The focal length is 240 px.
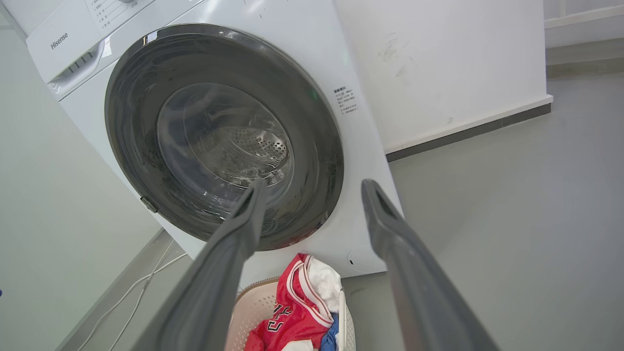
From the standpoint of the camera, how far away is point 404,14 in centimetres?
82.4

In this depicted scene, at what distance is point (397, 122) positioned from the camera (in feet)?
3.366

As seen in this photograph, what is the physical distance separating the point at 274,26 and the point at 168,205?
1.496 feet

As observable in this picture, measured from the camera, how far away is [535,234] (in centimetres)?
57.8

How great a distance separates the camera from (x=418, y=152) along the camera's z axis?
108.0cm

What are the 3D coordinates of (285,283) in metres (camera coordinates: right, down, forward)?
(-0.060, 0.269, 0.586)

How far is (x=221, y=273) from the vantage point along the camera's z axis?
0.069 meters

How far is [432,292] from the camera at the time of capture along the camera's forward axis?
6.1cm

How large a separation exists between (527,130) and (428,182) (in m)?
0.432

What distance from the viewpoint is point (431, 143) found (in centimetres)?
104.8

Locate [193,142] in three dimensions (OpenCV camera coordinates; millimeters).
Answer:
(-260, -70, 538)

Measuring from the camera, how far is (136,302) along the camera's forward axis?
102.8cm

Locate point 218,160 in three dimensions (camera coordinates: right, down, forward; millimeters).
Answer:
(-215, -31, 567)

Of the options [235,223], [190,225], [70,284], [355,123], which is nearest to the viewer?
[235,223]

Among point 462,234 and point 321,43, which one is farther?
point 462,234

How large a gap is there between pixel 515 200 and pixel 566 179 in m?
0.155

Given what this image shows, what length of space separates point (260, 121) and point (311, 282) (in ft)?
1.274

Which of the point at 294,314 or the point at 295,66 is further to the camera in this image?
the point at 294,314

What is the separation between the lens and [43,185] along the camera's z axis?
3.103ft

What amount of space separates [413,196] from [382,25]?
0.626 meters

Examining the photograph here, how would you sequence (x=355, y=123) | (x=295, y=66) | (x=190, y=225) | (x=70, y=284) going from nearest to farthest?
1. (x=295, y=66)
2. (x=355, y=123)
3. (x=190, y=225)
4. (x=70, y=284)

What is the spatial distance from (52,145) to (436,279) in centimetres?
150.7

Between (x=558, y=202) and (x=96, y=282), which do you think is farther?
(x=96, y=282)
